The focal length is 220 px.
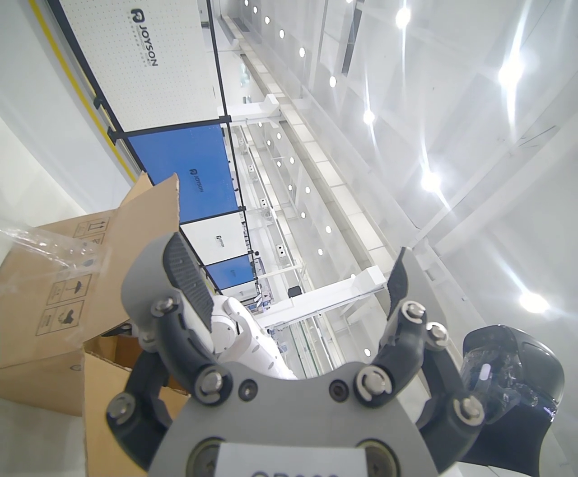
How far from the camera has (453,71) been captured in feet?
10.695

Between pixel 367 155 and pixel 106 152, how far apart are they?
5.103 metres

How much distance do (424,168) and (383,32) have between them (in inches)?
112.58

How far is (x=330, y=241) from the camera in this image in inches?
267.19

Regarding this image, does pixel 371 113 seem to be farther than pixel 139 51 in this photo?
Yes

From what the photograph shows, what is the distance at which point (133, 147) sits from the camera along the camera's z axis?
2145 mm

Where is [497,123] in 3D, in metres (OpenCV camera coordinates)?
(3.009, -1.706, 2.971)

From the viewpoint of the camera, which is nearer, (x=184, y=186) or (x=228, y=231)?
(x=184, y=186)

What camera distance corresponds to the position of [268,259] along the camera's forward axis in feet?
23.571

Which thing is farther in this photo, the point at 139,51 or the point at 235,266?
the point at 235,266

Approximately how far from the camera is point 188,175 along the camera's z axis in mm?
2624

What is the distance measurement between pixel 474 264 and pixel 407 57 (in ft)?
13.189

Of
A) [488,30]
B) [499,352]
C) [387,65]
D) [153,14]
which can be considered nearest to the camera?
[499,352]

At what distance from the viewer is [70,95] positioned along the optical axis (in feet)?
4.813

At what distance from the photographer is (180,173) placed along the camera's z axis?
2.560m

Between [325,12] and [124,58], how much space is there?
19.074ft

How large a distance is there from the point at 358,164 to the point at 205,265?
4.452 meters

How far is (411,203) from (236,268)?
4.066m

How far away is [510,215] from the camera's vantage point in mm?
3091

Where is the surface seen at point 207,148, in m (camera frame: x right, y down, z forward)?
(-0.998, -1.023, 2.434)

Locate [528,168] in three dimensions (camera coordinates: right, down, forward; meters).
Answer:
(3.217, -0.964, 2.717)

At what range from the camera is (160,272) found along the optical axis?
84 millimetres

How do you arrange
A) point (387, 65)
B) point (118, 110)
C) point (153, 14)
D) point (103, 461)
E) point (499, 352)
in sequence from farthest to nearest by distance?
point (387, 65), point (118, 110), point (153, 14), point (499, 352), point (103, 461)
